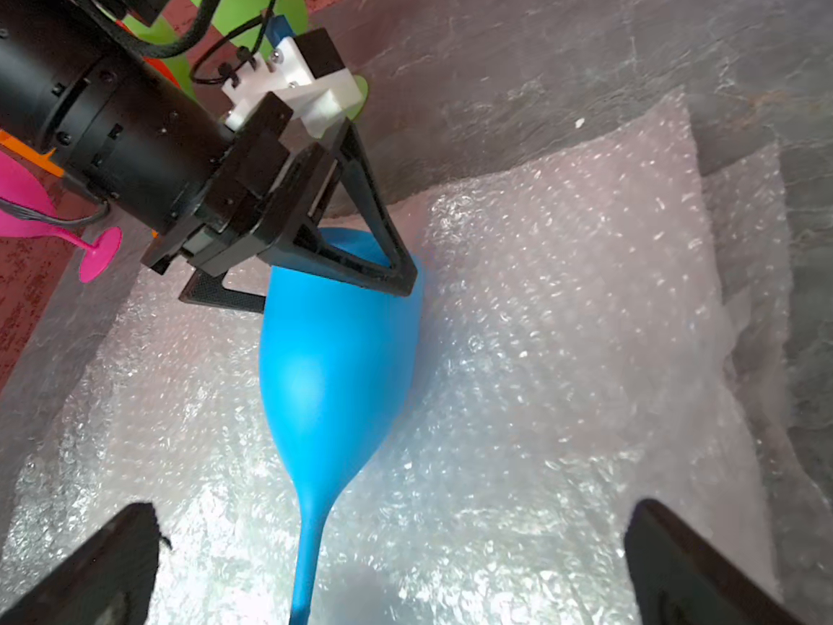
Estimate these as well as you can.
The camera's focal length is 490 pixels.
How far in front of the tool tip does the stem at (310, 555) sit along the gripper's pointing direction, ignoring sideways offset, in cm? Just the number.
6.5
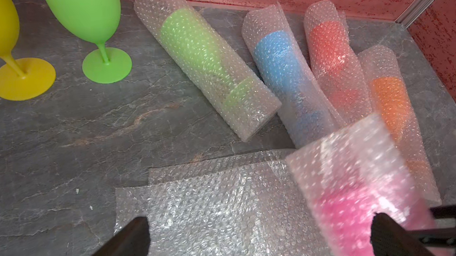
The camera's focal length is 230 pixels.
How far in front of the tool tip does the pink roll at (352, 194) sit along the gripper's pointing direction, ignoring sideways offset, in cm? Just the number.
9.1
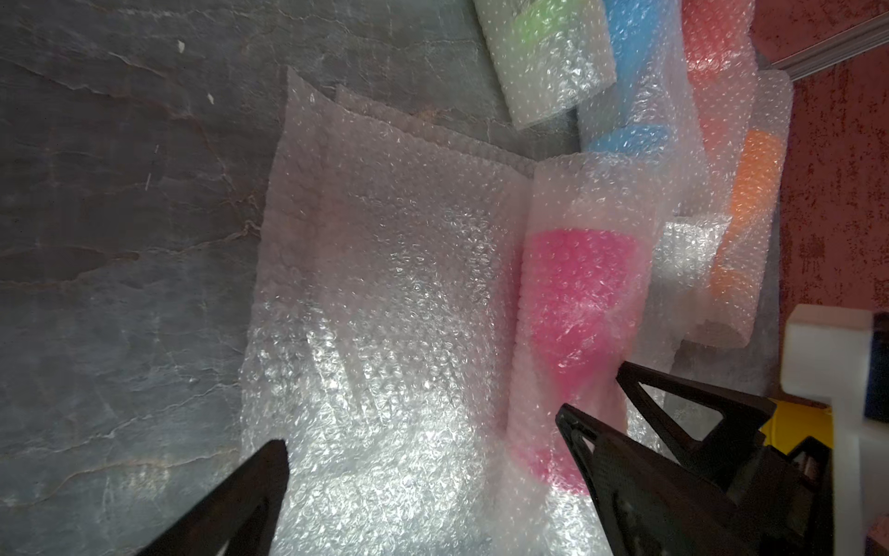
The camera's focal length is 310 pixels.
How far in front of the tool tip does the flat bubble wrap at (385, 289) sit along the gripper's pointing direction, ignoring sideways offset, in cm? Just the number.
13.6
